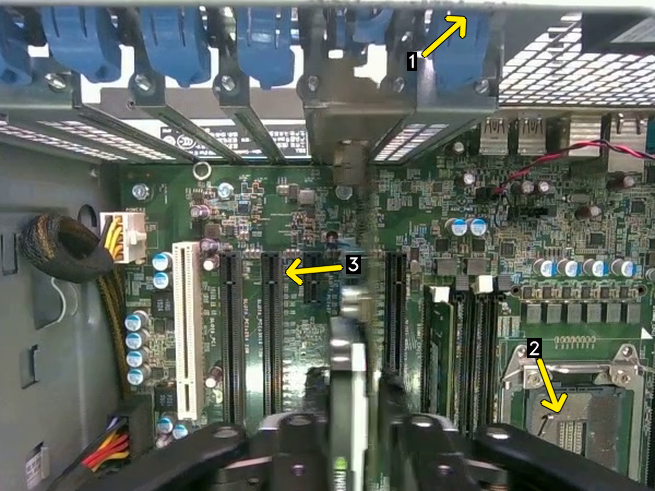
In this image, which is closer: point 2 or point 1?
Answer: Point 1.
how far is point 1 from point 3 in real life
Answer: 15.0 centimeters.
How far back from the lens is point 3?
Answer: 21.6 centimeters.
